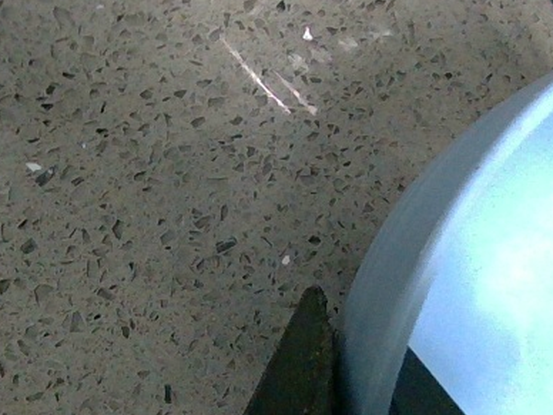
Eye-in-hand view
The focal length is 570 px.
range to point (404, 10): 14 centimeters.
range to point (97, 308): 11 centimeters.
range to point (290, 268): 13 centimeters.
range to point (167, 213): 12 centimeters.
range to point (215, 310): 12 centimeters.
range to point (265, 181): 13 centimeters.
